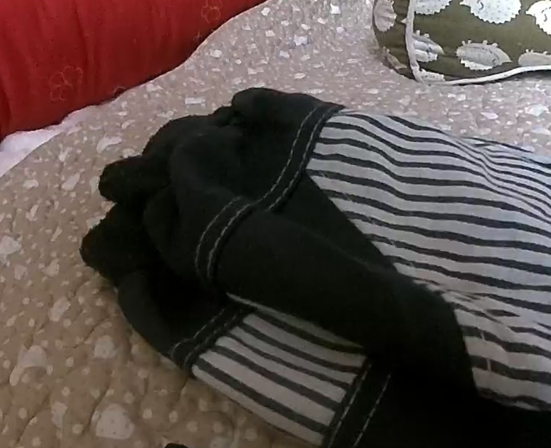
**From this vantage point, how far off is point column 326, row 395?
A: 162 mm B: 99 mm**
B

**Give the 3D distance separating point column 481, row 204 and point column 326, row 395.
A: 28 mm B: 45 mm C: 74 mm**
C

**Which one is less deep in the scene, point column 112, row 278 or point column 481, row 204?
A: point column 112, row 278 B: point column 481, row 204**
B

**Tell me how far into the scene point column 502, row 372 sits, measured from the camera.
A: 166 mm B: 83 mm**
B

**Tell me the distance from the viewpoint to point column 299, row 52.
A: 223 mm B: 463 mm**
B

